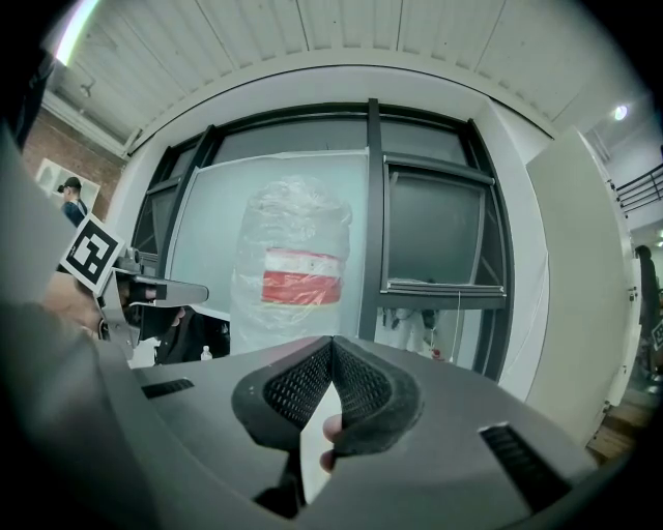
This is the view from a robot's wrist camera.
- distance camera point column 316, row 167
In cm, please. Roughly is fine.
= 100
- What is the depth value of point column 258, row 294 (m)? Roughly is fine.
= 0.27
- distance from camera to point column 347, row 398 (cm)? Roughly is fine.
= 8
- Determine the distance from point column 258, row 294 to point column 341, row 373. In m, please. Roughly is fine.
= 0.22
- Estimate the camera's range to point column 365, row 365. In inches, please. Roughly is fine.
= 3
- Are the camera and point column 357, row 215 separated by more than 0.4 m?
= yes
